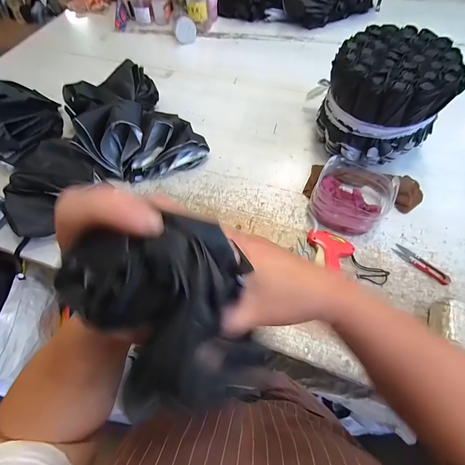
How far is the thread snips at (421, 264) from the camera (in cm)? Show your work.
Endpoints: (396, 247), (450, 283)
True span: about 13.7 cm
Apparent span = sqrt((450 - 396)^2 + (283 - 247)^2) = 65 px
Focal length: about 270 px
Depth = focal length * true span / apparent span = 270 * 13.7 / 65 = 56.9 cm
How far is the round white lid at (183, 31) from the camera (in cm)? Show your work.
Endpoints: (184, 15), (184, 44)
True span: about 11.6 cm
Apparent span = 44 - 15 = 29 px
Depth = focal length * true span / apparent span = 270 * 11.6 / 29 = 108.0 cm
